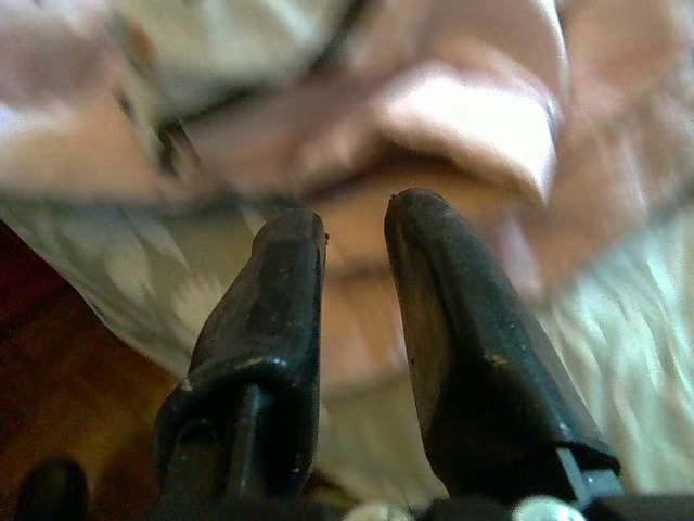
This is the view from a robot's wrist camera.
Identify the one closer to the camera: the surface at <361, 456> or the surface at <509, 499>.
=> The surface at <509, 499>.
Quick one: depth of the surface at <476, 48>? Round it.
=> 6 inches.
Does the surface at <479, 27> or the surface at <664, 248> sit farther from the camera?
=> The surface at <664, 248>.
camera to the surface at <84, 199> distance pls
Round it.
=> 7 inches.
Give an estimate of the distance between the surface at <84, 199> and the surface at <664, 248>. Round it.
=> 11 inches.
Is the camera more than 4.6 inches away from the surface at <184, 227>? (Y/N)
=> Y.
